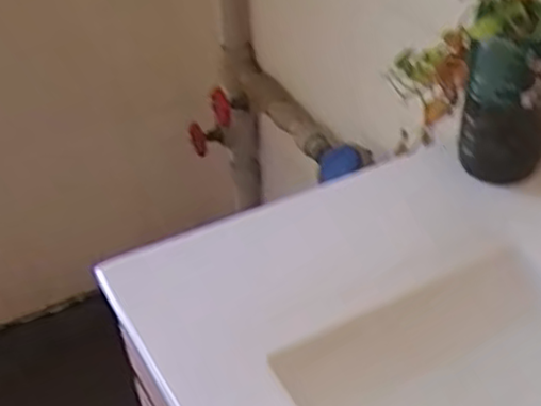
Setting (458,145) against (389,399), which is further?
(458,145)

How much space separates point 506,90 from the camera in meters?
0.659

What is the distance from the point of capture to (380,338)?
60.5cm

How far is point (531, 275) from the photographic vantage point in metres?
0.627

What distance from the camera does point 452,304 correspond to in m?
0.618

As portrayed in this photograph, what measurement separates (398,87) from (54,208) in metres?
0.857

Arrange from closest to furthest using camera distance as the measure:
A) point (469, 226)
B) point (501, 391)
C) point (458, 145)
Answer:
point (501, 391), point (469, 226), point (458, 145)

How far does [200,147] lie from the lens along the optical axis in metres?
1.396

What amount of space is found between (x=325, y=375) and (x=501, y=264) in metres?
0.188

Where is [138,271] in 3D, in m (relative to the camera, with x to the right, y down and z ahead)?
(-0.113, 0.061, 0.674)

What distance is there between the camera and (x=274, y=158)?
1.482m

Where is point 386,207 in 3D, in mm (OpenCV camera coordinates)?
(113, 4, 702)

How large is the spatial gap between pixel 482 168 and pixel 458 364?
0.222 meters

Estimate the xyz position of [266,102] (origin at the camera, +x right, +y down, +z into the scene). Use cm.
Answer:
(-0.1, -16.6, 125.9)

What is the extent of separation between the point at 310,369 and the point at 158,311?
0.467ft

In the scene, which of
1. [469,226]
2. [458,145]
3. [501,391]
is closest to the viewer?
[501,391]

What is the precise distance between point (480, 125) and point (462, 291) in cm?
17.7

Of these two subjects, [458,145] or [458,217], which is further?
[458,145]

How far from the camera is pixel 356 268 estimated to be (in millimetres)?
643

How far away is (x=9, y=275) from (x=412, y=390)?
1.125 metres

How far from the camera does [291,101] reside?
3.751 ft

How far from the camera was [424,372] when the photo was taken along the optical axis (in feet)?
1.969
